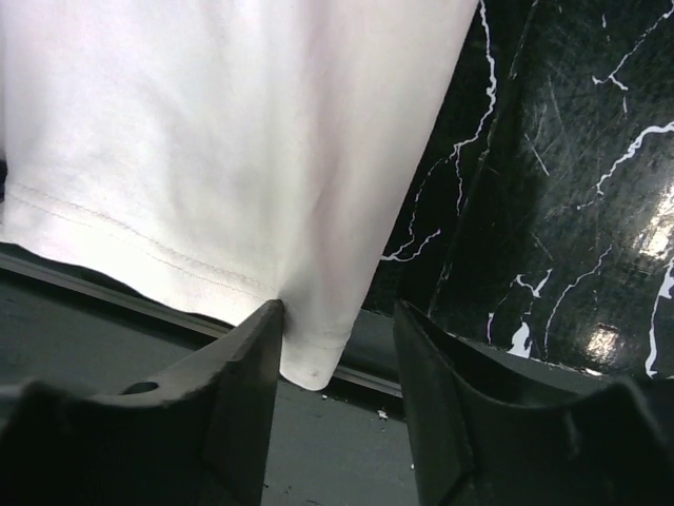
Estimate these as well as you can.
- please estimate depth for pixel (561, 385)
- Depth: 0.148 m.
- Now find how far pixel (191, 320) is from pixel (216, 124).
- I'd say 0.091 m.
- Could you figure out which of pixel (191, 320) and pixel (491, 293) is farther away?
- That would be pixel (191, 320).
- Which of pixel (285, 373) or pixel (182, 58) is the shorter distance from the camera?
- Pixel (182, 58) is nearer.
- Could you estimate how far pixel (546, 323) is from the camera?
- Around 0.141 m.
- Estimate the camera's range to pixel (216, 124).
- Maybe 0.132 m.
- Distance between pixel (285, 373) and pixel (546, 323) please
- About 0.094 m.
